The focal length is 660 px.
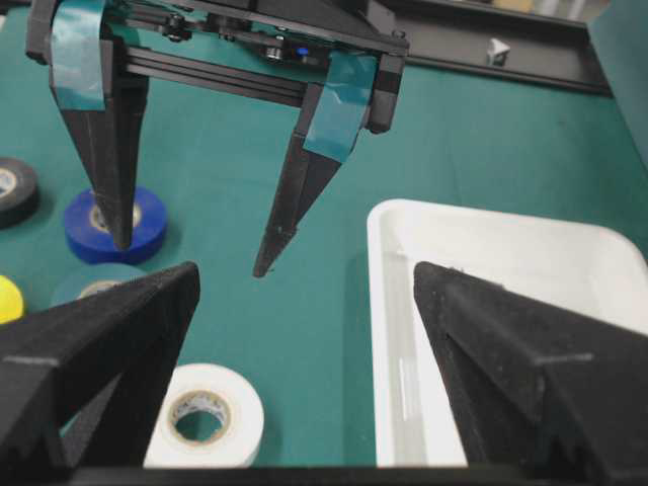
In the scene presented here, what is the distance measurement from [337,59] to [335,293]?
268 mm

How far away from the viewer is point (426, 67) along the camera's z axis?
76.1cm

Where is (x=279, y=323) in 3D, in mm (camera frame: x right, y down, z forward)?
(-29, 49, 460)

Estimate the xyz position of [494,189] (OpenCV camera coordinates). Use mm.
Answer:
(161, -59, 612)

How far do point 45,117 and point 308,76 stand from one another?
0.884ft

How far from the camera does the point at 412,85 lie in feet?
2.384

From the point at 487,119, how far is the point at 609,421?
658 millimetres

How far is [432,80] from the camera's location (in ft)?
2.434

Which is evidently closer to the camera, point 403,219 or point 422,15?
point 403,219

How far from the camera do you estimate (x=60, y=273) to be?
1.513 feet

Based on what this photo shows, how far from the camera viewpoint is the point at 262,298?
18.65 inches

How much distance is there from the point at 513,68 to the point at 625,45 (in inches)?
5.07

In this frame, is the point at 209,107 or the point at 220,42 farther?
the point at 220,42

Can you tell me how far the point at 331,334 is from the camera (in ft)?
1.509

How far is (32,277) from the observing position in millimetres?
455

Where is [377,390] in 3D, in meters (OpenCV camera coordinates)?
(0.033, 0.081, 0.388)

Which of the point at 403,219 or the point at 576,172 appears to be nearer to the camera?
the point at 403,219

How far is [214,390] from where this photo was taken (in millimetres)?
395

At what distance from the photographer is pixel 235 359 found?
0.433m

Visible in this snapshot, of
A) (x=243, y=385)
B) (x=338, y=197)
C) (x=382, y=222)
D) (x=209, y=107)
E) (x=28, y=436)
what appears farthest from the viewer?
(x=209, y=107)

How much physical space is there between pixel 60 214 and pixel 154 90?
189mm

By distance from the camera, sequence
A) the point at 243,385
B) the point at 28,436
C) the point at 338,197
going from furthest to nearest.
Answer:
the point at 338,197
the point at 243,385
the point at 28,436

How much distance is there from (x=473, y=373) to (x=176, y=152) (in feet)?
1.599
